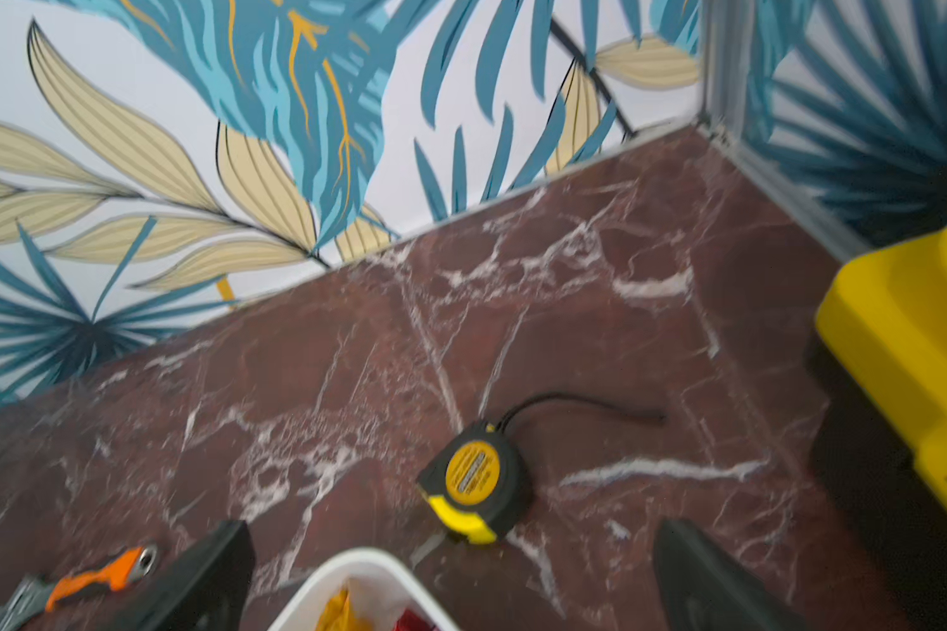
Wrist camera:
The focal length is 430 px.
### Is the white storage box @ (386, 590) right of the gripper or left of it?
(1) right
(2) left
2

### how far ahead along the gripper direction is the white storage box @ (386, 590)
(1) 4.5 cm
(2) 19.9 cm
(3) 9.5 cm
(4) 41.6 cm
3

